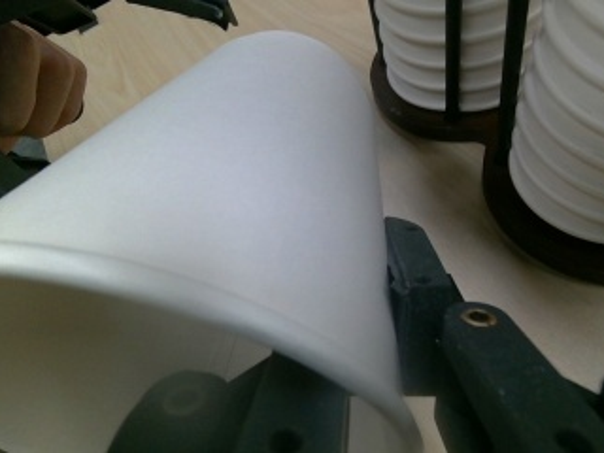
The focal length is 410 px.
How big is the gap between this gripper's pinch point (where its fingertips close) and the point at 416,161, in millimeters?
121

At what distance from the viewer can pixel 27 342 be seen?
0.095 meters

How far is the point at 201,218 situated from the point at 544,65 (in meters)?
0.126

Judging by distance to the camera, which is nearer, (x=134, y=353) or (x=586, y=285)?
(x=134, y=353)

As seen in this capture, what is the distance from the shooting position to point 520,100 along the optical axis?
0.508 feet

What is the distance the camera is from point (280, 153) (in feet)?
0.265

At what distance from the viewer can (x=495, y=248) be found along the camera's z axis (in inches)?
7.03

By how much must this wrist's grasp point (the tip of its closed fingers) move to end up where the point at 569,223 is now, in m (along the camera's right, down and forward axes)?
(0.085, -0.007, 0.039)

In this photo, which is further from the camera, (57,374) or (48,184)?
(57,374)

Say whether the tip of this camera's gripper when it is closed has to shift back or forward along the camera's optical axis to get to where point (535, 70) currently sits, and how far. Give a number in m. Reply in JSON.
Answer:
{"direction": "forward", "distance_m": 0.025}

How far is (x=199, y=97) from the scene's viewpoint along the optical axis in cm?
9.1

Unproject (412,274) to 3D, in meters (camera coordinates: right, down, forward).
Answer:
(0.022, 0.010, 0.080)

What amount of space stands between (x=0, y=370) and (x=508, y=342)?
101 millimetres

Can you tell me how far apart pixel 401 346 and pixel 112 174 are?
0.058 m

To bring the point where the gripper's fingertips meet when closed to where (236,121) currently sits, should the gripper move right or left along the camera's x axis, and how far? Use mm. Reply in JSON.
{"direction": "left", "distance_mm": 32}

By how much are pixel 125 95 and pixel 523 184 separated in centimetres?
29.7

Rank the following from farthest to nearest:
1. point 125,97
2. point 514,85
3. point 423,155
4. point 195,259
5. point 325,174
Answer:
point 125,97, point 423,155, point 514,85, point 325,174, point 195,259

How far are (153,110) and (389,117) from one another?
0.173 metres

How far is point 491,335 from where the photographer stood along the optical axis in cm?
6.4

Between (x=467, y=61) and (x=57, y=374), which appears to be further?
(x=467, y=61)

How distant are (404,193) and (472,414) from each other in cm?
15.4

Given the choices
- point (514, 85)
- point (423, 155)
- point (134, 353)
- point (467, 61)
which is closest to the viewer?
point (134, 353)

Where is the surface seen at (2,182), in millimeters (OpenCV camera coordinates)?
(-94, -14, 137)

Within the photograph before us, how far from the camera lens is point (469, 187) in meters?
0.199

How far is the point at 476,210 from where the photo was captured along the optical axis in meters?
0.191

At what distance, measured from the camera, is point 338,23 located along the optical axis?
30.1 centimetres

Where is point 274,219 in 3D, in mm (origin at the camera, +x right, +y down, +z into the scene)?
(-4, -1, 68)
